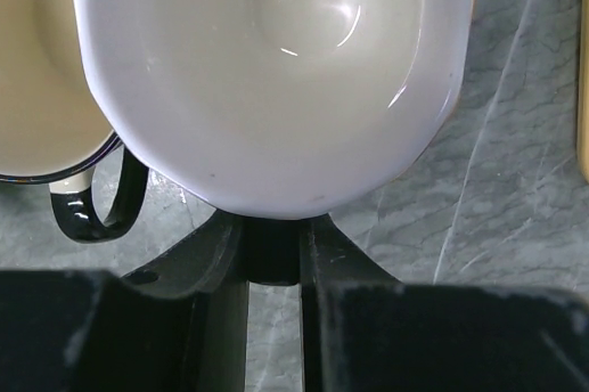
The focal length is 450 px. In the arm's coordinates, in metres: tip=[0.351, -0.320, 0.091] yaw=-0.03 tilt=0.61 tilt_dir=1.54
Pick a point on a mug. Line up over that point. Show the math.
Mug: at (278, 37)
Going straight down, the gripper lands at: (280, 194)
Offset right in the image ≈ 0.000 m
Offset up in the image ≈ 0.052 m
Image right, in the arm's axes = (cos(yaw), sin(yaw)) = (cos(-0.03), sin(-0.03)) = (1.000, -0.030)
Image up, in the arm's axes = (-sin(yaw), cos(yaw)) = (0.030, 1.000)
Move = offset right × image right + offset up × image up = 0.000 × (1.000, -0.030) + 0.052 × (0.030, 1.000) = (0.002, 0.052) m
Target = tip + move = (0.351, -0.320) + (0.002, 0.052) = (0.353, -0.268) m
Length of the move = √(0.002² + 0.052²) = 0.052 m
Lined up before the move (within 0.02 m)? 0.052 ≥ 0.02, so no
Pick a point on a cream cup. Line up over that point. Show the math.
Cream cup: at (3, 37)
Going straight down, the gripper lands at: (280, 194)
Offset right in the image ≈ -0.112 m
Offset up in the image ≈ 0.050 m
Image right, in the arm's axes = (cos(yaw), sin(yaw)) = (cos(-0.03), sin(-0.03)) = (1.000, -0.030)
Image up, in the arm's axes = (-sin(yaw), cos(yaw)) = (0.030, 1.000)
Move = offset right × image right + offset up × image up = -0.112 × (1.000, -0.030) + 0.050 × (0.030, 1.000) = (-0.111, 0.053) m
Target = tip + move = (0.351, -0.320) + (-0.111, 0.053) = (0.240, -0.267) m
Length of the move = √((-0.111)² + 0.053²) = 0.123 m
Lined up before the move (within 0.02 m)? 0.123 ≥ 0.02, so no
